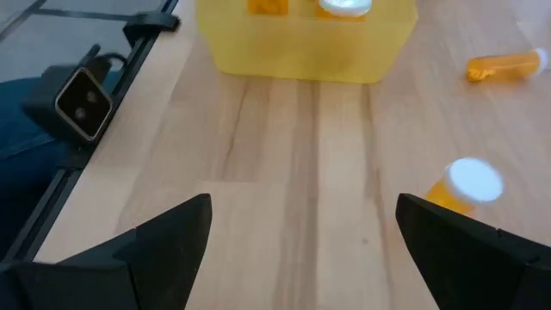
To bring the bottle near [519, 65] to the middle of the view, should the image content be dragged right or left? left
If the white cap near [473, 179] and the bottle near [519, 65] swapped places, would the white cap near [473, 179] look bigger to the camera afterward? no
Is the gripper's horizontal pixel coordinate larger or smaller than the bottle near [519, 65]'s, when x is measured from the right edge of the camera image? larger
